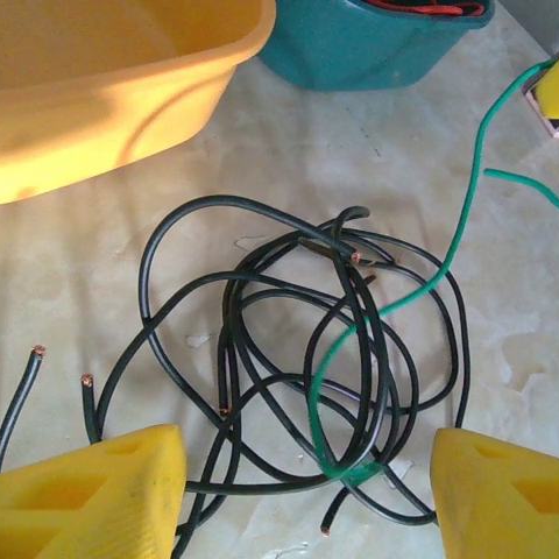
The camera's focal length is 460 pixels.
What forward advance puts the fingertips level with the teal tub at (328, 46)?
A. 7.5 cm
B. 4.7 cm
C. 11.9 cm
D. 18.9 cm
D.
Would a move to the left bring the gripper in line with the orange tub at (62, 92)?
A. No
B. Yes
B.
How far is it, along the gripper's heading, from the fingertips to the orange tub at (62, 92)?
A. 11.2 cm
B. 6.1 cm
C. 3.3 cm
B.
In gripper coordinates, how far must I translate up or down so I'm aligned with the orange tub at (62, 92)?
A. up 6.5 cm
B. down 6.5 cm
A.
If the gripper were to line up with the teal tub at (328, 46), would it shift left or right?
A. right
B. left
A.
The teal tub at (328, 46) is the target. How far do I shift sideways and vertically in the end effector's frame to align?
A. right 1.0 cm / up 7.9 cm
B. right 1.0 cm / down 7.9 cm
A.
